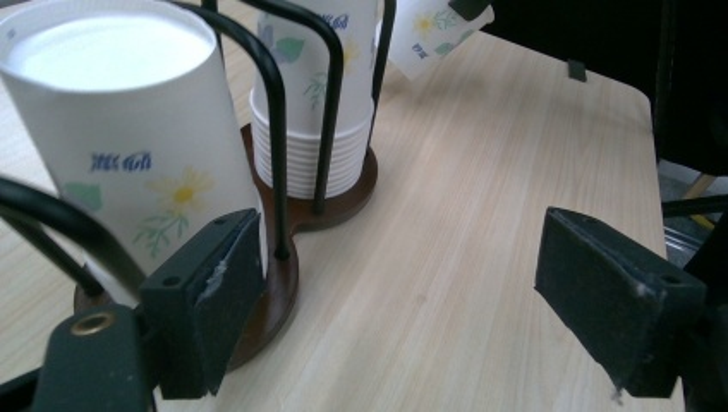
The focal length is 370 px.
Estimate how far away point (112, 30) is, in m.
0.104
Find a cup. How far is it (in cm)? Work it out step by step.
Location: (112, 72)
Edges: (45, 161), (223, 72)
Span in pixels = √((223 - 45)² + (161 - 72)²) = 199 px
Actual span ≈ 5.4 cm
Depth = focal length × actual span / span in pixels = 370 × 5.4 / 199 = 10.0 cm
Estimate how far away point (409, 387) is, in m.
0.185
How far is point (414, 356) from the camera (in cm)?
19.6
